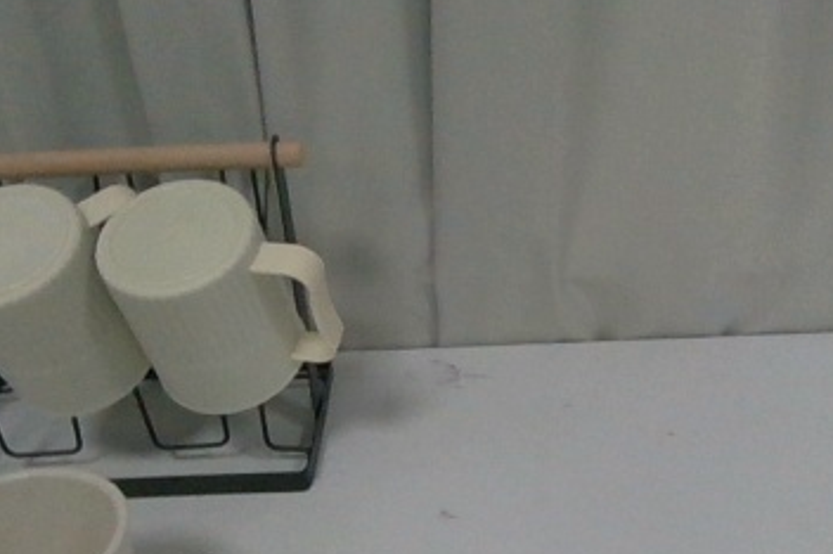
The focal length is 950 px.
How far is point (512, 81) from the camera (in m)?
0.523
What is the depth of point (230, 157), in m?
0.489
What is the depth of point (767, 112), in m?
0.543
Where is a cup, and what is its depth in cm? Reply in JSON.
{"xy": [190, 271], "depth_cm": 42.5}
